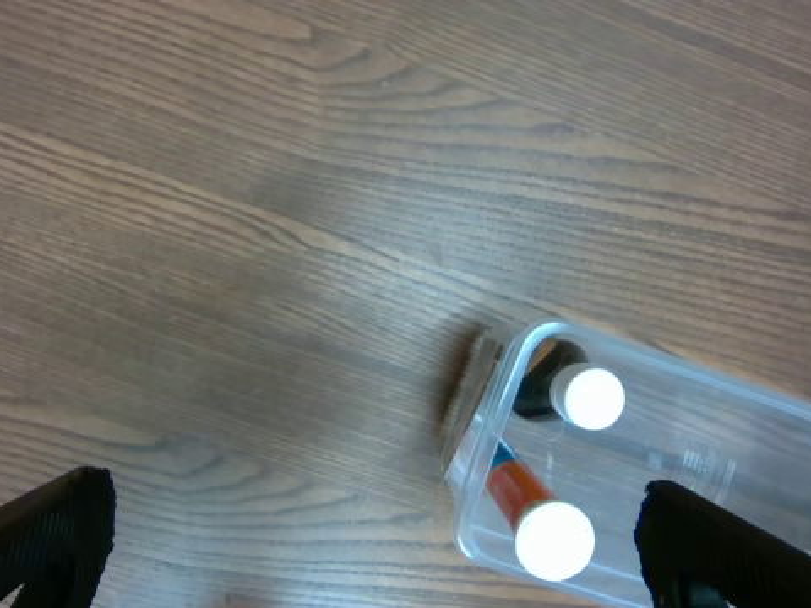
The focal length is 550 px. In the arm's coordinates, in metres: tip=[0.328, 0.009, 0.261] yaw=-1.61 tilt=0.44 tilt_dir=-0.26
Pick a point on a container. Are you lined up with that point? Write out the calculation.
Container: pixel (794, 465)
Spot straight below the gripper: (330, 345)
Offset right in the picture ~ 0.340 m
Offset up in the picture ~ -0.087 m
Picture right, in the arm's axes = (cos(yaw), sin(yaw)) = (cos(-1.61), sin(-1.61)) = (-0.039, -0.999)
Picture up, in the arm's axes = (-sin(yaw), cos(yaw)) = (0.999, -0.039)
Move = offset right * picture right + offset up * picture up = 0.340 * (-0.039, -0.999) + (-0.087) * (0.999, -0.039) = (-0.100, -0.336) m
New position = tip + move = (0.328, 0.009) + (-0.100, -0.336) = (0.228, -0.327) m
Distance to move = sqrt((-0.100)**2 + (-0.336)**2) = 0.351 m
Lined up (within 0.02 m)? 0.351 >= 0.02, so no
